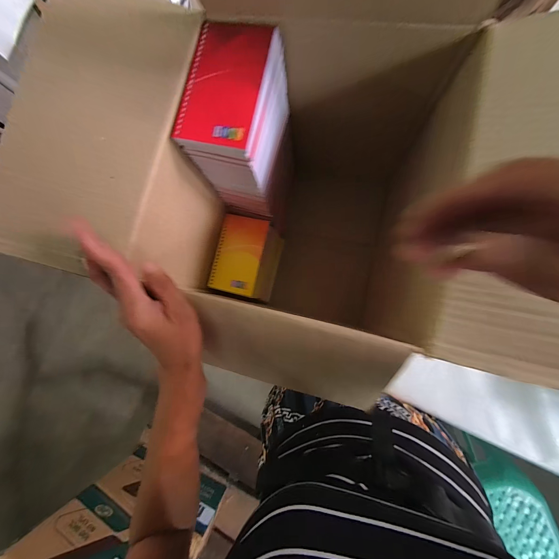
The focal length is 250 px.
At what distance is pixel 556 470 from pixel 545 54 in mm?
623

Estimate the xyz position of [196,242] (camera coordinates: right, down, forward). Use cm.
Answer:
(-12.3, -5.5, 37.8)

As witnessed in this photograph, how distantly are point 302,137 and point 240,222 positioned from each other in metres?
0.188

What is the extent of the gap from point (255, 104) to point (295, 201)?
0.268m

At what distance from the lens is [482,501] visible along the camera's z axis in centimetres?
30.2

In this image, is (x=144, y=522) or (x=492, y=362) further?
(x=144, y=522)

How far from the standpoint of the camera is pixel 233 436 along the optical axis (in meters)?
1.277

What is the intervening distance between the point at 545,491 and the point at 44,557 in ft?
8.037

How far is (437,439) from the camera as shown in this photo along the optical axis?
1.107 feet

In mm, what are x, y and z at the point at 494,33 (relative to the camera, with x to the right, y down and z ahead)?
(187, -214, 220)

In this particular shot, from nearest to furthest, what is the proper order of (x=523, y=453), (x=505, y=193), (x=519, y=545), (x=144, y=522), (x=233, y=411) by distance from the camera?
(x=505, y=193) → (x=144, y=522) → (x=523, y=453) → (x=519, y=545) → (x=233, y=411)

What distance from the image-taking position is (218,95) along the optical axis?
0.262 meters

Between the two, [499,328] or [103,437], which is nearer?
[499,328]

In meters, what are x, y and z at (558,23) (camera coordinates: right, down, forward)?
(0.218, -0.201, 0.199)

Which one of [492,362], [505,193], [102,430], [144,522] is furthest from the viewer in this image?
[102,430]

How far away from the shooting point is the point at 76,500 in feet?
2.775

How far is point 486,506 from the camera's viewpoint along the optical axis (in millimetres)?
301

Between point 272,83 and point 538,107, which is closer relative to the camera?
point 538,107

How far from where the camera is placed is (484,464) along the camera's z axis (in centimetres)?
65.7

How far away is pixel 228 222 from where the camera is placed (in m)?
0.442

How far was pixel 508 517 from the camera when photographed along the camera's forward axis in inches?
25.01

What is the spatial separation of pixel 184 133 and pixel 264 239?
20.2cm

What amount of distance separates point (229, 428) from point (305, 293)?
1.093 meters
